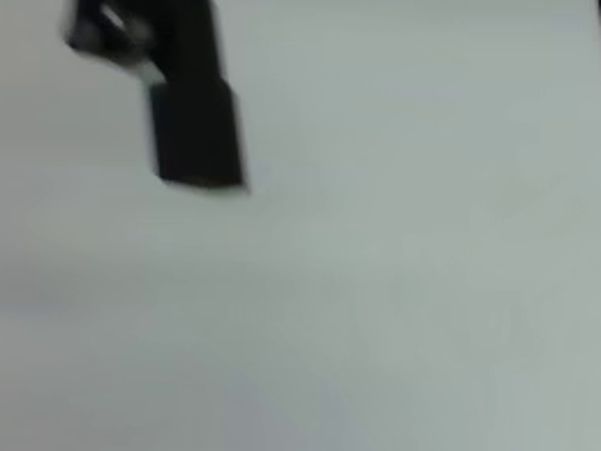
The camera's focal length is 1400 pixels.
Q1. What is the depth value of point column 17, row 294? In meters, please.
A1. 0.368 meters from the camera.

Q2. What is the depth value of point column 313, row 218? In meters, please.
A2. 0.401 meters from the camera.

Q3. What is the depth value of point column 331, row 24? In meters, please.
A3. 0.488 meters from the camera.

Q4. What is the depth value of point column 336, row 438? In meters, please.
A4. 0.335 meters from the camera.

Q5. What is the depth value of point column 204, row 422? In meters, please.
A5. 0.336 meters from the camera.

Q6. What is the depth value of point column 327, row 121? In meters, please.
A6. 0.440 meters from the camera.

